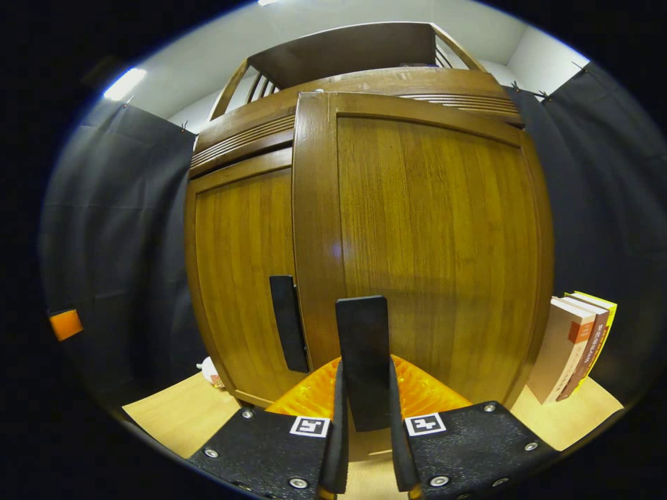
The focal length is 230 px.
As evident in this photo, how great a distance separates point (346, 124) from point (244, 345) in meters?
0.40

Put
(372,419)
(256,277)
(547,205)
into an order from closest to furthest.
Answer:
(372,419)
(547,205)
(256,277)

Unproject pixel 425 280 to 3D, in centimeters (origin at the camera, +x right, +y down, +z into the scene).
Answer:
(8.5, 3.2, 19.2)

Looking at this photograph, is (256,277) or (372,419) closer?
(372,419)

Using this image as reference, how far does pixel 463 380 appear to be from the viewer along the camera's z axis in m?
0.19

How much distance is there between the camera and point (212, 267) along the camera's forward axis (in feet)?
1.12

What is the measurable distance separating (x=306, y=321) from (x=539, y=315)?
29.4 cm

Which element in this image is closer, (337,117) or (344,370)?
(344,370)

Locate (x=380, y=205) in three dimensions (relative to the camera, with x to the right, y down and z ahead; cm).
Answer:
(4.1, -4.5, 19.1)

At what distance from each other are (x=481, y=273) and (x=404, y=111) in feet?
0.69

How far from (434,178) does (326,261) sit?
0.14 metres

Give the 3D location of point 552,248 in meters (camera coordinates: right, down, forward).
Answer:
(0.272, -0.004, 0.178)

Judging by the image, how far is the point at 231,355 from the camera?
355 millimetres

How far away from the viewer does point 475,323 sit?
0.19 meters

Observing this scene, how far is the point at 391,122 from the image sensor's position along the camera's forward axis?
185 millimetres

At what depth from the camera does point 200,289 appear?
356 millimetres

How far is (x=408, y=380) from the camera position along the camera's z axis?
0.327 feet

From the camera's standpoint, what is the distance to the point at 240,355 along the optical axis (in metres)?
0.35

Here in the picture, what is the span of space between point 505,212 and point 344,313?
0.21 m

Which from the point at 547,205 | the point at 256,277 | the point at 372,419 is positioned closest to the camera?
the point at 372,419

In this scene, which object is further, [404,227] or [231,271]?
[231,271]

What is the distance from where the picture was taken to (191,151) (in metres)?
0.82

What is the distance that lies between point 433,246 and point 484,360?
18.2 centimetres
